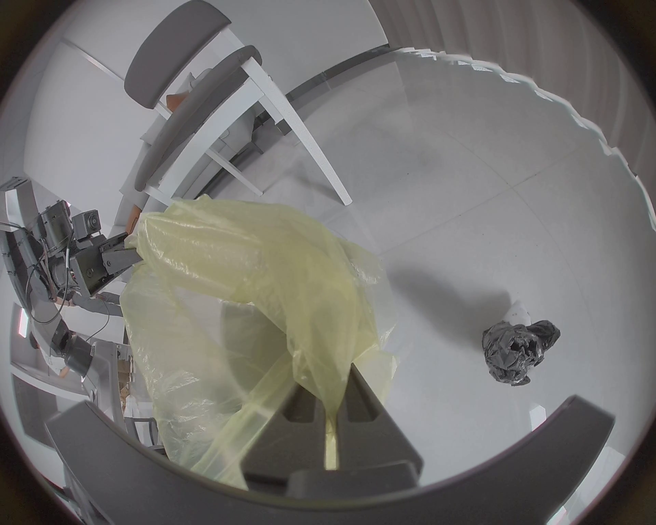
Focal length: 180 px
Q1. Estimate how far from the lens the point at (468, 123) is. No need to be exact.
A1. 39 cm

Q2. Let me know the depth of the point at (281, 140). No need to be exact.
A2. 96 cm

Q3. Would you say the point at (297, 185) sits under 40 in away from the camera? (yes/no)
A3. Yes

